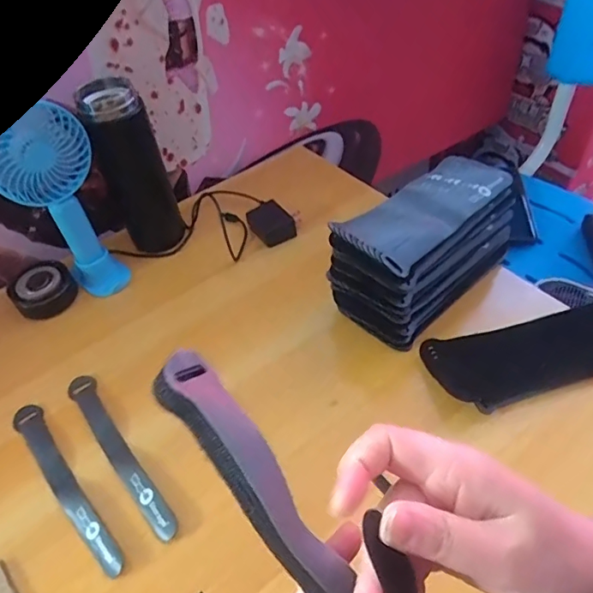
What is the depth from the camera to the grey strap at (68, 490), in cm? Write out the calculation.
Edge pixels: (22, 408), (120, 573)
Physical size across the view ~ 16.8 cm
Apparent size = sqrt((120 - 22)**2 + (573 - 408)**2) = 192 px
Focal length ~ 490 px
Depth = focal length * physical size / apparent size = 490 * 16.8 / 192 = 42.9 cm
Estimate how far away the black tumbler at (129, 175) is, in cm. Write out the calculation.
Edge pixels: (98, 79), (168, 250)
Physical size across the view ~ 22.4 cm
Apparent size = sqrt((168 - 98)**2 + (250 - 79)**2) = 185 px
Depth = focal length * physical size / apparent size = 490 * 22.4 / 185 = 59.3 cm
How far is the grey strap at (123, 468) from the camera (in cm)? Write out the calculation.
Edge pixels: (77, 378), (171, 540)
Physical size across the view ~ 17.0 cm
Apparent size = sqrt((171 - 77)**2 + (540 - 378)**2) = 187 px
Depth = focal length * physical size / apparent size = 490 * 17.0 / 187 = 44.5 cm
